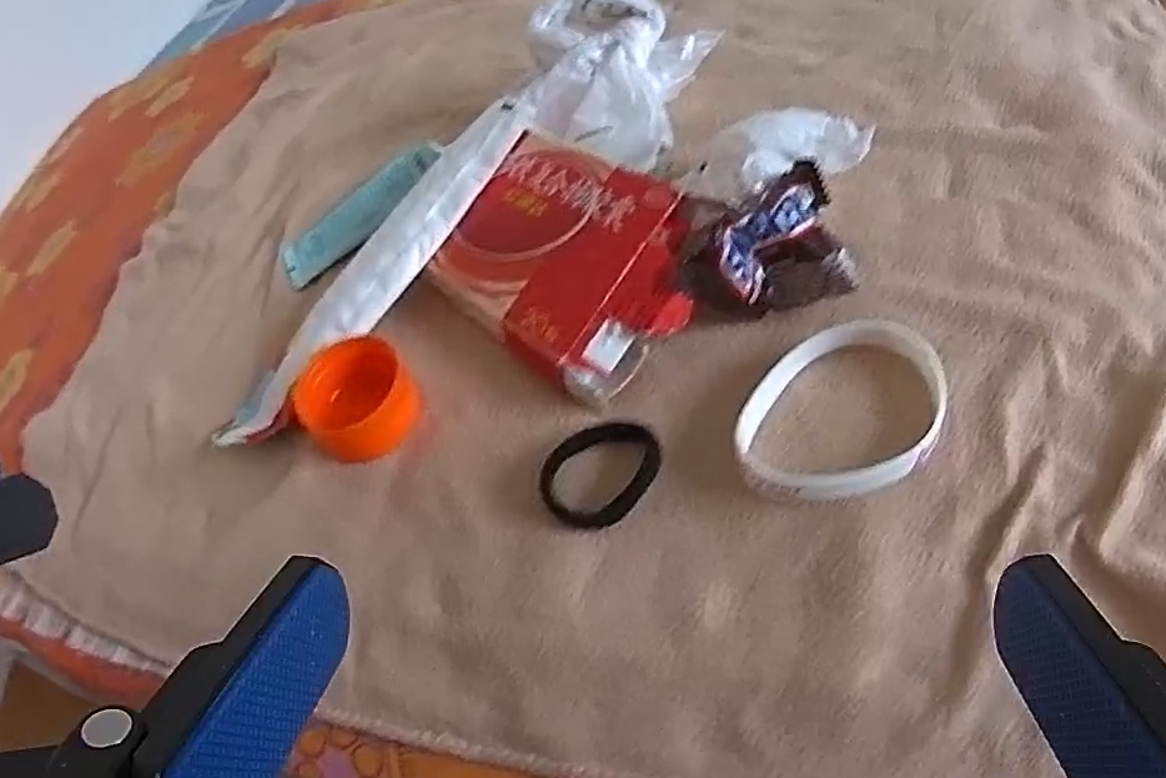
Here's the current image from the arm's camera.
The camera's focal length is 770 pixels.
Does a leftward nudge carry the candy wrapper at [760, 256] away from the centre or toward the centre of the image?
Toward the centre.
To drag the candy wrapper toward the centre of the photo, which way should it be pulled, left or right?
Left.
